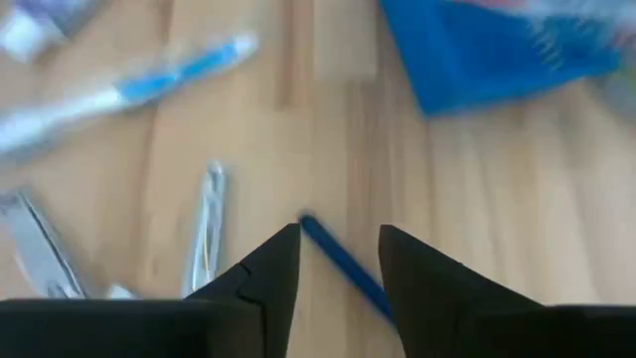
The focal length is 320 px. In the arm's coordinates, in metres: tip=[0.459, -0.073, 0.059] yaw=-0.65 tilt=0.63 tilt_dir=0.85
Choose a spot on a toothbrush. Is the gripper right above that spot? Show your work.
Toothbrush: at (34, 125)
Where the gripper would land: (328, 248)
Error right in the image ~ -0.157 m
Error up in the image ~ 0.061 m
Image right, in the arm's axes = (cos(yaw), sin(yaw)) = (cos(-0.65), sin(-0.65)) = (0.796, -0.605)
Image up, in the arm's axes = (-sin(yaw), cos(yaw)) = (0.605, 0.796)
Move = error right * image right + error up * image up = -0.157 * (0.796, -0.605) + 0.061 * (0.605, 0.796) = (-0.088, 0.144) m
New position = tip + move = (0.459, -0.073) + (-0.088, 0.144) = (0.371, 0.071) m
Distance to move = sqrt((-0.088)**2 + 0.144**2) = 0.169 m
Lined up (within 0.02 m)? 0.169 >= 0.02, so no
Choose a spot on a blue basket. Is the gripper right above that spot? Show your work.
Blue basket: at (478, 64)
Where the gripper would land: (328, 248)
Error right in the image ~ 0.097 m
Error up in the image ~ 0.117 m
Image right, in the arm's axes = (cos(yaw), sin(yaw)) = (cos(-0.65), sin(-0.65)) = (0.796, -0.605)
Image up, in the arm's axes = (-sin(yaw), cos(yaw)) = (0.605, 0.796)
Move = error right * image right + error up * image up = 0.097 * (0.796, -0.605) + 0.117 * (0.605, 0.796) = (0.148, 0.034) m
New position = tip + move = (0.459, -0.073) + (0.148, 0.034) = (0.607, -0.039) m
Distance to move = sqrt(0.148**2 + 0.034**2) = 0.152 m
Lined up (within 0.02 m)? 0.152 >= 0.02, so no
